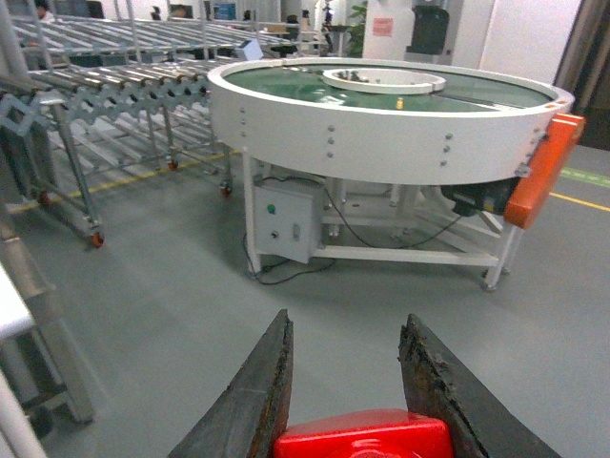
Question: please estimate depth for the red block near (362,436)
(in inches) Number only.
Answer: 2.7

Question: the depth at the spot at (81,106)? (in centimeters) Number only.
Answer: 175.9

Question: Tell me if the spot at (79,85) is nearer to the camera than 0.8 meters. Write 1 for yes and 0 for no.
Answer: 0

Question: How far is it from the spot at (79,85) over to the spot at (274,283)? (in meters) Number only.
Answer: 1.287

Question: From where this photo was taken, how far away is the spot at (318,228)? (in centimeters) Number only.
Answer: 170.8

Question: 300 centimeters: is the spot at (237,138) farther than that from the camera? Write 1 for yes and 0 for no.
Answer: 0

